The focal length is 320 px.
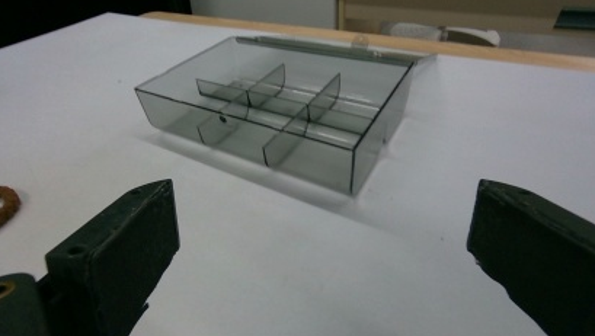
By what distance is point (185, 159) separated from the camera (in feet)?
0.796

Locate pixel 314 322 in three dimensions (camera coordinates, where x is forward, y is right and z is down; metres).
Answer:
(0.144, 0.008, 0.071)

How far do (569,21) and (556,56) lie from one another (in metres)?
0.959

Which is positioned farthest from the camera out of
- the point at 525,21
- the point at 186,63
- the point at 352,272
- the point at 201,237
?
the point at 525,21

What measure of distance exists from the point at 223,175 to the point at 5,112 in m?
0.279

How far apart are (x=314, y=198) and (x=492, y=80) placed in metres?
0.229

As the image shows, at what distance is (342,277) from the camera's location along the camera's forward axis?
0.526 ft

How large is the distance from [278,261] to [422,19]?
1399mm

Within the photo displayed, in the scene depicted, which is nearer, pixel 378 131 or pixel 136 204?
pixel 136 204

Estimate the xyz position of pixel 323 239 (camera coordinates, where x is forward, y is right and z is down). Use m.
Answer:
(0.178, 0.015, 0.040)

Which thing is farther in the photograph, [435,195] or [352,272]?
[435,195]

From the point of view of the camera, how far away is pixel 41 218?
8.05 inches

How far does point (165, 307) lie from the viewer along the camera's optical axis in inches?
6.04

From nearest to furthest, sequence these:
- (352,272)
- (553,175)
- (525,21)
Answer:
(352,272)
(553,175)
(525,21)

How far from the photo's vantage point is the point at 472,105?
274 mm

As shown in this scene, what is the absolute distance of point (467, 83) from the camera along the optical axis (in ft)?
0.996

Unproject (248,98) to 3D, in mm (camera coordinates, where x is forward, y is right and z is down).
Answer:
(269, -42, -60)

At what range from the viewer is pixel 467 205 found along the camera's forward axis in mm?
190

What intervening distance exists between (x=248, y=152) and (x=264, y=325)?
11.6 centimetres

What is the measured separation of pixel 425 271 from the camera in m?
0.160

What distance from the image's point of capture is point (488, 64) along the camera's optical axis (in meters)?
0.332

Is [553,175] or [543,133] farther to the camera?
[543,133]

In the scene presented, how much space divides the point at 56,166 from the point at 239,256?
0.604 feet
